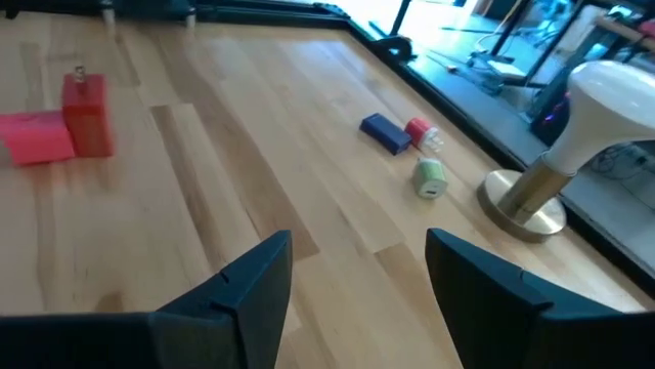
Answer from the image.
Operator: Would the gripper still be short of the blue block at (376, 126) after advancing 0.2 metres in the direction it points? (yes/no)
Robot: Yes
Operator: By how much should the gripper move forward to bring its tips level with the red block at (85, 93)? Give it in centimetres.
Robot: ~17.3 centimetres
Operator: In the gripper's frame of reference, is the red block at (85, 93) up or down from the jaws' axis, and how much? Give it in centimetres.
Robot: Up: 3.0 centimetres
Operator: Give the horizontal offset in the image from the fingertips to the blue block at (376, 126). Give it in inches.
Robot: Right: 1.6 inches
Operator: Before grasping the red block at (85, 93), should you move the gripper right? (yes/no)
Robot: No
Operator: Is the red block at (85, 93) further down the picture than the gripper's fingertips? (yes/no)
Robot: No
